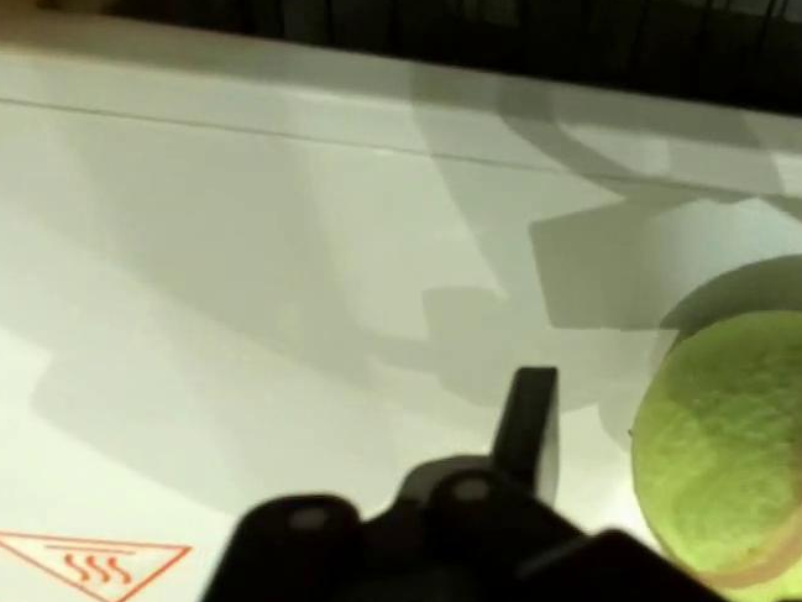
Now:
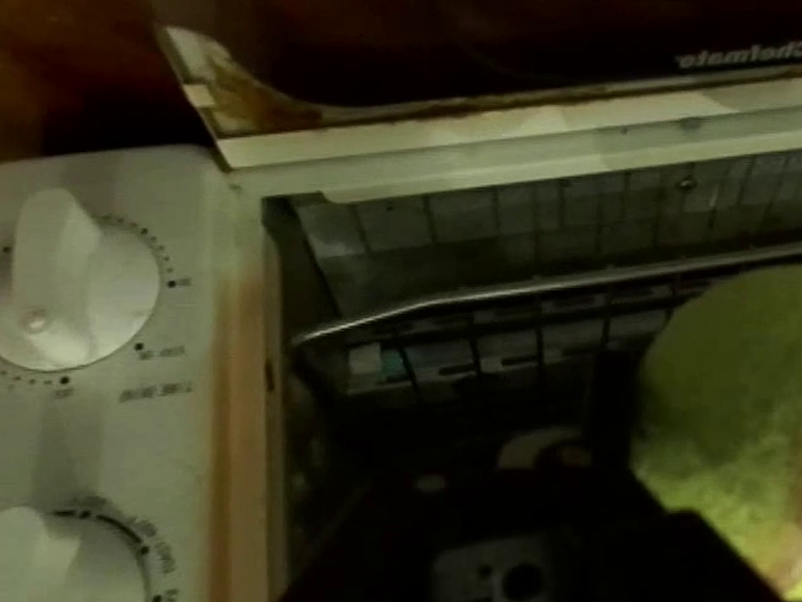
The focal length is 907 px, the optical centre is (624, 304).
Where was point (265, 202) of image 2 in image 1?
out of view
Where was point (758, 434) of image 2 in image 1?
moved
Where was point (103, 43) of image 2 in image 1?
out of view
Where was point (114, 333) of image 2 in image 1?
out of view
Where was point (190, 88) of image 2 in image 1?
out of view
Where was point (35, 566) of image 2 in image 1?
out of view
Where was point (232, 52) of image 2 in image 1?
out of view
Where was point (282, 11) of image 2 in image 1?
out of view
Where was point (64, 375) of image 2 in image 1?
out of view
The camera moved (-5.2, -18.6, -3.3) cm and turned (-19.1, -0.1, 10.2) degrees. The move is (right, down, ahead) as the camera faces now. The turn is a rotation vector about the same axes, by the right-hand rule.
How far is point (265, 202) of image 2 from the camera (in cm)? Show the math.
In image 1: out of view, so can't triangulate
Depth by eye ≈ 24.6 cm
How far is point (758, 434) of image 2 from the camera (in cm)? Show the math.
In image 1: it moved, so can't triangulate
Depth by eye ≈ 13.8 cm
